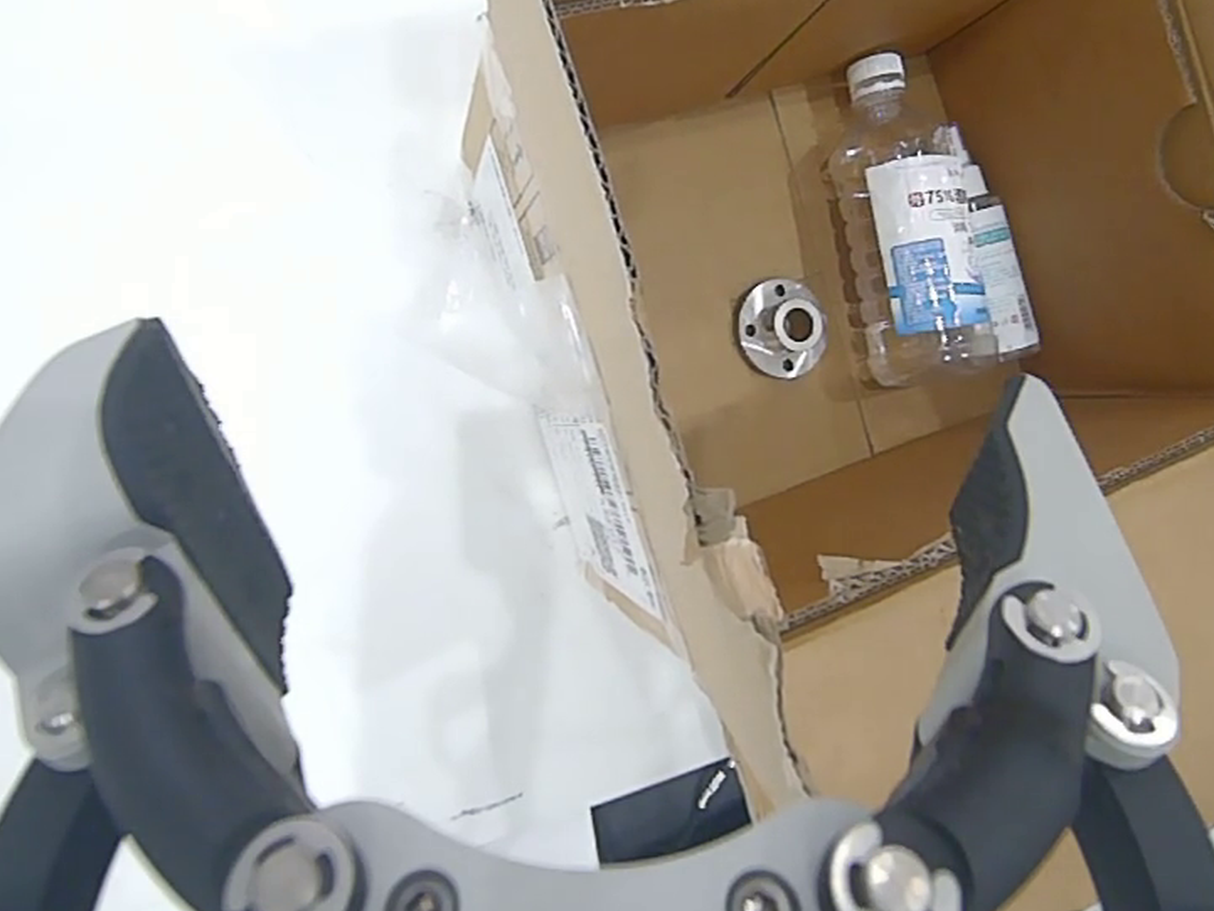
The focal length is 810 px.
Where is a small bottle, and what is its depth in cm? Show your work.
Position in the image: (1011, 327)
Edges: (966, 163), (1018, 355)
Size in the image = √((1018 − 966)² + (355 − 163)²) = 199 px
Actual size ≈ 11.3 cm
Distance = focal length × actual size / size in the image = 810 × 11.3 / 199 = 46.0 cm
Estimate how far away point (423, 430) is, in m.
0.409
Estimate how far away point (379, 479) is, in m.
0.401
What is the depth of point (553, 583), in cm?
42.0
